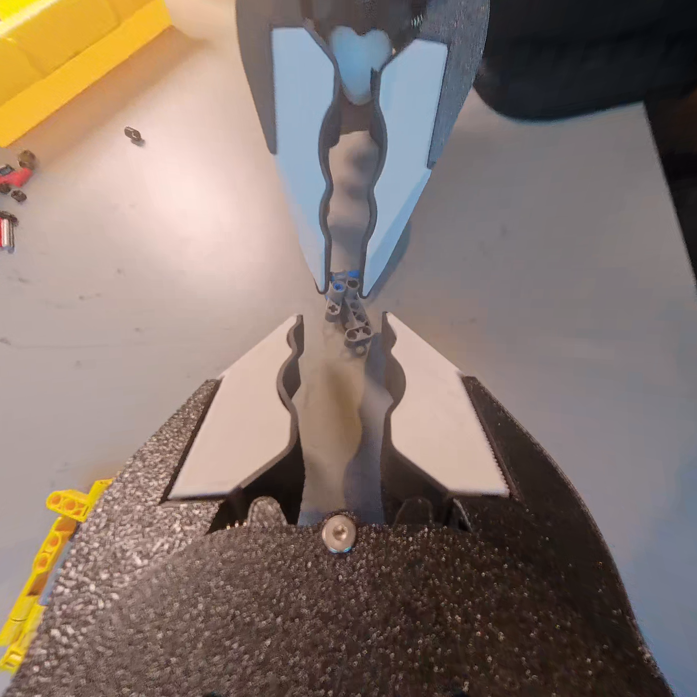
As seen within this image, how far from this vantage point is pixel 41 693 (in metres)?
0.04

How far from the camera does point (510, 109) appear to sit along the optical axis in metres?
0.21

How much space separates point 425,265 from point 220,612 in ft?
0.59

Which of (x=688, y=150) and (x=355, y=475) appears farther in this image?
(x=688, y=150)

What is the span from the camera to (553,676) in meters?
0.04

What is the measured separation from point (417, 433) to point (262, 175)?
8.53 inches

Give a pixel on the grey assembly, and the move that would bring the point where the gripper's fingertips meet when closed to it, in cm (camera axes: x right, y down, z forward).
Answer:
(348,317), offset (0.0, -0.3, 0.6)

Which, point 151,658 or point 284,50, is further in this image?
point 284,50

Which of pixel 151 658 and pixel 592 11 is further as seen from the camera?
pixel 592 11

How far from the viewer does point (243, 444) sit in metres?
0.07

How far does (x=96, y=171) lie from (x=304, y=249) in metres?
0.20

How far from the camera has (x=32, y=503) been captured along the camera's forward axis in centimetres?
14.8

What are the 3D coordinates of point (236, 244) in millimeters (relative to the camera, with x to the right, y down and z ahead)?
(-74, -69, 194)

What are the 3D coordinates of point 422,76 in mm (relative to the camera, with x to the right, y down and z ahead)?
(29, -108, 116)

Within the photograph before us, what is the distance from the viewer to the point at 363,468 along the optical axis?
0.15m

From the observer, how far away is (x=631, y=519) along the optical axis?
5.26 inches

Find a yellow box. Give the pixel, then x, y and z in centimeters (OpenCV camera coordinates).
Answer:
(56, 56), at (-21.3, -21.3, 21.4)

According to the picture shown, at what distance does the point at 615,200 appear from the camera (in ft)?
0.63

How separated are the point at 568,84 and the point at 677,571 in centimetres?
29.1
